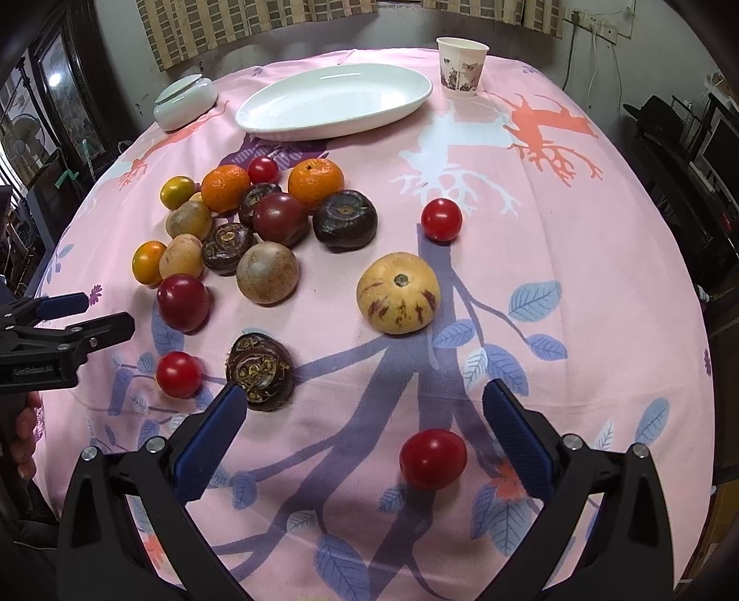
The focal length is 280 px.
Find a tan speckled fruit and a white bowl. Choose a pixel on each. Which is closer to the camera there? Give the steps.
Tan speckled fruit: at (398, 295), depth ≈ 14.2 cm
White bowl: at (190, 96), depth ≈ 35.0 cm
Depths: 14.2 < 35.0
Closer to the camera: tan speckled fruit
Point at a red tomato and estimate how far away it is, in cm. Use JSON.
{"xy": [434, 456], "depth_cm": 10.9}
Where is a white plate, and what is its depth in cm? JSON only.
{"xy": [337, 101], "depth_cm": 32.0}
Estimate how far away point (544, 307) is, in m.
0.158
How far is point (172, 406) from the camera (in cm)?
14.7
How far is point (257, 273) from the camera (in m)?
0.162
